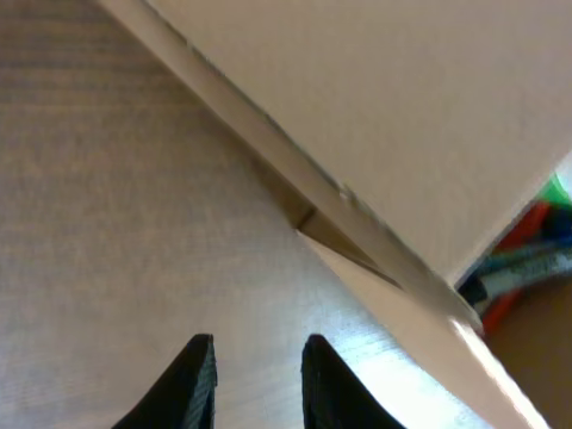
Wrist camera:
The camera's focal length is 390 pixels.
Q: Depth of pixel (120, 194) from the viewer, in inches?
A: ~6.5 inches.
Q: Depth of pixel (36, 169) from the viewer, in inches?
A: ~6.0 inches.
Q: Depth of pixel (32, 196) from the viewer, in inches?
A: ~6.0 inches.
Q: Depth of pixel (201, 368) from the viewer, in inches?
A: ~3.0 inches.
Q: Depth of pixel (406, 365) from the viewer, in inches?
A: ~9.3 inches.
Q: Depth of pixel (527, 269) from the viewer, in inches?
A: ~8.9 inches.
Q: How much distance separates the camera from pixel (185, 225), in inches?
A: ~7.0 inches.
